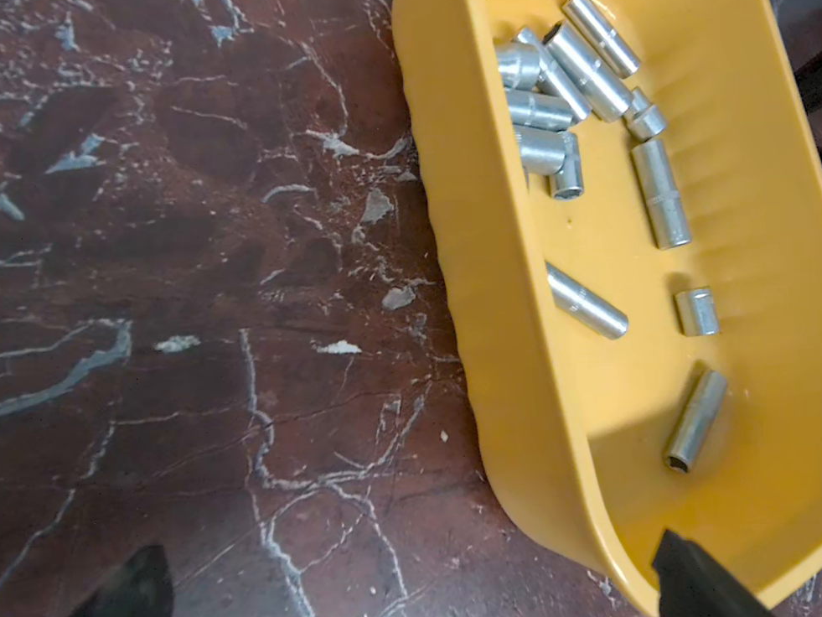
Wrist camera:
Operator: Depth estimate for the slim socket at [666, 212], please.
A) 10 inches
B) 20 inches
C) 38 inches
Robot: A
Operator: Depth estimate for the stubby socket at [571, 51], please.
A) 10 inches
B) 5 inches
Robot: A
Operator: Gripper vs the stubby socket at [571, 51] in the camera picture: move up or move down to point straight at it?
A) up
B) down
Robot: A
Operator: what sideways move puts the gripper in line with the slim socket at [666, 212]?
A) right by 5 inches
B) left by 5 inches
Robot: A
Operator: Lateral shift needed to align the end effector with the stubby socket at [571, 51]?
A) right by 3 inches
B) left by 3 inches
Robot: A
